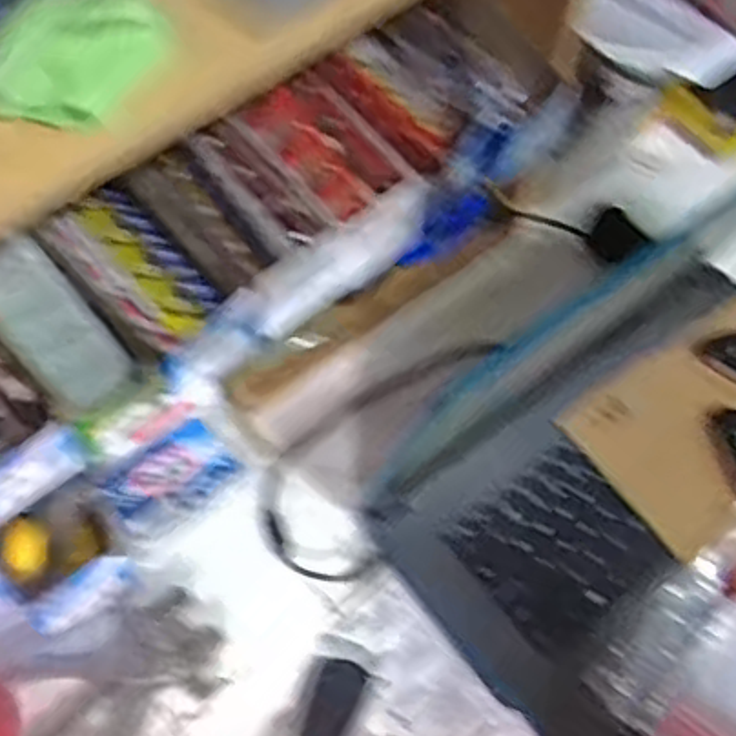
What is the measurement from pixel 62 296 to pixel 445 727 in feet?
1.112

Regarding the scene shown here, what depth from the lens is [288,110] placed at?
0.625m

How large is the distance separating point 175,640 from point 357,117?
336mm

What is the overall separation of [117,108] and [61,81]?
2.4 cm

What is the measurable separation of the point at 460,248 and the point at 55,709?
1.367 ft

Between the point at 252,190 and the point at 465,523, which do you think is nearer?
the point at 252,190

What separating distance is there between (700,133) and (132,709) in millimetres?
604

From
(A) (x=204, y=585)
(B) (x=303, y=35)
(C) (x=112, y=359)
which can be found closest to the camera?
(B) (x=303, y=35)

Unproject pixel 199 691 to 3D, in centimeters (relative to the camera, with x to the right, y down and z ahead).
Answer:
(-10.1, 19.4, 60.6)

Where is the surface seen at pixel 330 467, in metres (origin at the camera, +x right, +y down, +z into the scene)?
(-0.025, 0.067, 0.680)

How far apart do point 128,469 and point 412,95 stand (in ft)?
0.963

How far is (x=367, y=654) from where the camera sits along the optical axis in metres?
0.625

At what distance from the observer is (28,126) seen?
437 millimetres

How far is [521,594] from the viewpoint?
2.075ft

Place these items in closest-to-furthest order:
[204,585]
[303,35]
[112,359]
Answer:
[303,35] < [112,359] < [204,585]

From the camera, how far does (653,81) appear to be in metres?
0.651

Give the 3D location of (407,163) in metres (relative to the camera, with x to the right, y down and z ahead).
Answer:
(0.024, -0.121, 0.616)

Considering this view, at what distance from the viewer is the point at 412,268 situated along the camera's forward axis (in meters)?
0.769

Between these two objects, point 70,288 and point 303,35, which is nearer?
point 303,35

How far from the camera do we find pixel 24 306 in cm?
58.6

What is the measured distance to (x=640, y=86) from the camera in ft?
2.144

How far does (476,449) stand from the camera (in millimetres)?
685

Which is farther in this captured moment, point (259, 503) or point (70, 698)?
point (259, 503)
